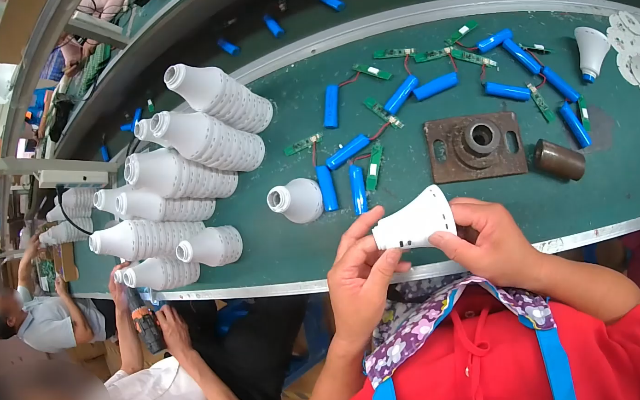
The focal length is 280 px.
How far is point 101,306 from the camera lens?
41.01 inches

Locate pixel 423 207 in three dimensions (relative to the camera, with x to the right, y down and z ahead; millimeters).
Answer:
(95, 6, 250)

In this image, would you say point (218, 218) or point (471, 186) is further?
point (218, 218)

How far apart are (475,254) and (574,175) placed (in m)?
0.214

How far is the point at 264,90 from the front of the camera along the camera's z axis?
0.464 meters

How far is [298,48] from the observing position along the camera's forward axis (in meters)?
0.436

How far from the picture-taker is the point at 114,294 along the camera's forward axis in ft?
1.833

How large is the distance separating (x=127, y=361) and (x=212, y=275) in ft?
1.704

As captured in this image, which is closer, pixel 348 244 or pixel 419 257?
pixel 348 244

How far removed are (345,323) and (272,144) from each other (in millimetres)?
308

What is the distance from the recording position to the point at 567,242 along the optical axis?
0.276 m

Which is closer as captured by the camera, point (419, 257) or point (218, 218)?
point (419, 257)

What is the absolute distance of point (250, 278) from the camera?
469 millimetres

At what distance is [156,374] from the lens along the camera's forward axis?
576 mm

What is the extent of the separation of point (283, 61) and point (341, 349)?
44.6cm

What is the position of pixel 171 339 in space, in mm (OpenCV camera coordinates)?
(-365, 321, 549)

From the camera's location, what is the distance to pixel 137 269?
39.7 cm

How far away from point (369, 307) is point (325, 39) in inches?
16.14

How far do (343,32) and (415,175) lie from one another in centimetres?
26.4

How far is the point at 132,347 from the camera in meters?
0.625

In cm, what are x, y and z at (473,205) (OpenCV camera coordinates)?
(13.3, 0.3, 22.1)
